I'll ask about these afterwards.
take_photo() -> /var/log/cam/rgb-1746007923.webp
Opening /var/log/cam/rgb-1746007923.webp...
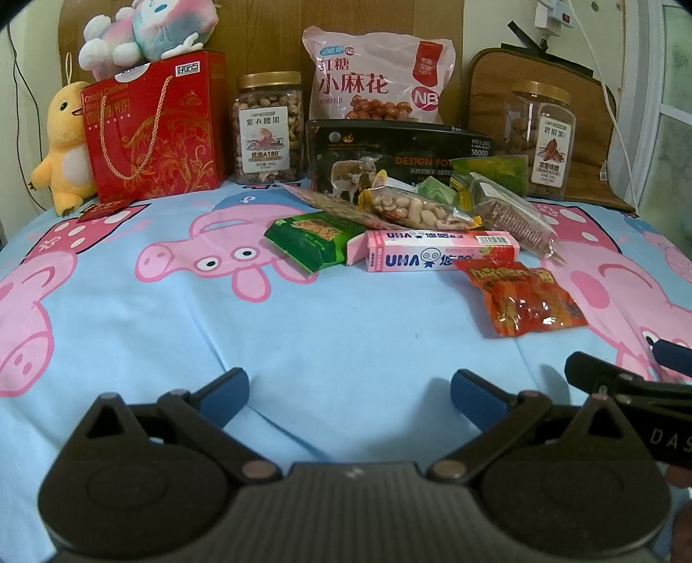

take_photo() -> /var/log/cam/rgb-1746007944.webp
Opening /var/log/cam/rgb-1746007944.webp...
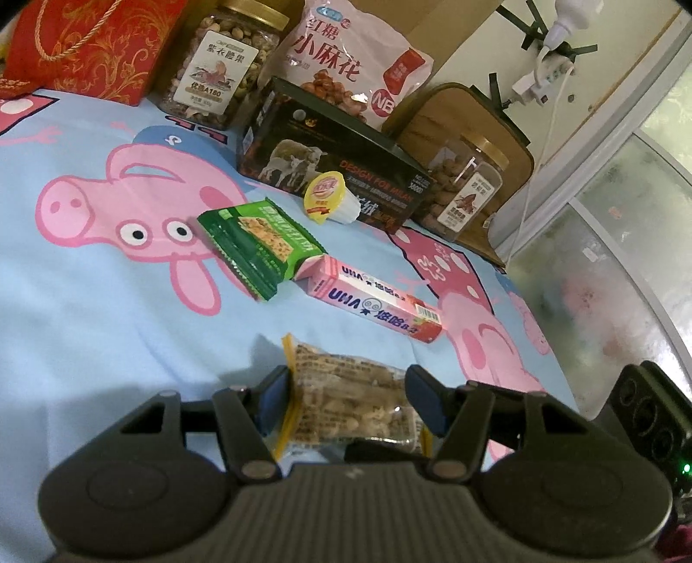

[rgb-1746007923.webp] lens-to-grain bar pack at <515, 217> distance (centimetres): 23.0
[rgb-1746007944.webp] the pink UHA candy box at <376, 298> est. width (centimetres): 2.9
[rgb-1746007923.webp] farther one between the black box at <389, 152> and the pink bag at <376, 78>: pink bag
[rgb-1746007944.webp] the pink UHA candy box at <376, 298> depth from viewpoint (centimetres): 22.0
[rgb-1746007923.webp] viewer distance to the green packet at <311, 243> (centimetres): 21.1
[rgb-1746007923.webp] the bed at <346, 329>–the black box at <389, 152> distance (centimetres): 20.2
